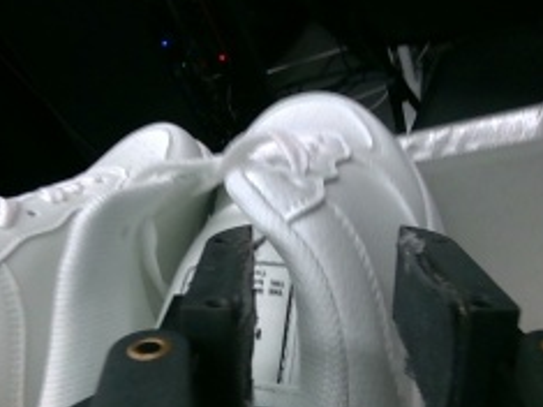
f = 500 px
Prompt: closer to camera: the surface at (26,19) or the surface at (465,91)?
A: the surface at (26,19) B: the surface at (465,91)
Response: B

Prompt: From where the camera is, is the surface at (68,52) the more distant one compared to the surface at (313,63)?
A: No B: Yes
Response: A

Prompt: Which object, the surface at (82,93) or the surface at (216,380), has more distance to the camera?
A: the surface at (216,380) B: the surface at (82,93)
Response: B

